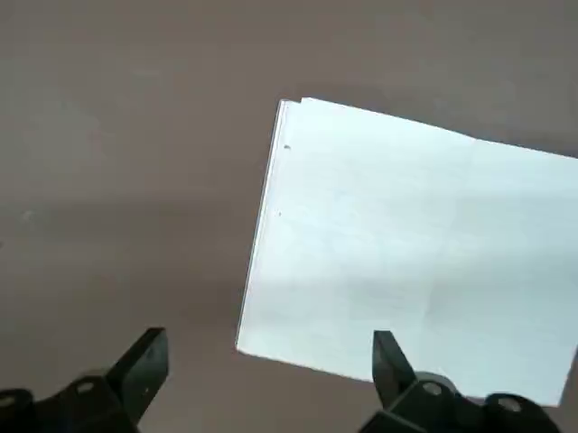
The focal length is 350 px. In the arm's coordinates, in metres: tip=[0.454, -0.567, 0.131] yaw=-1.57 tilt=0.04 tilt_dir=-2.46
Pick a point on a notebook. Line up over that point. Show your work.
Notebook: pixel (432, 234)
Where the gripper would land: (278, 258)
Gap right in the picture ~ 0.121 m
Gap up in the picture ~ 0.020 m
Picture right, in the arm's axes = (cos(yaw), sin(yaw)) = (cos(-1.57), sin(-1.57)) = (0.001, -1.000)
Picture up, in the arm's axes = (-sin(yaw), cos(yaw)) = (1.000, 0.001)
Move = gap right * picture right + gap up * picture up = 0.121 * (0.001, -1.000) + 0.020 * (1.000, 0.001) = (0.020, -0.121) m
Goal = tip + move = (0.454, -0.567) + (0.020, -0.121) = (0.474, -0.688) m
Distance to move = sqrt(0.020**2 + (-0.121)**2) = 0.123 m
Lined up before the move (within 0.02 m)? 0.123 >= 0.02, so no
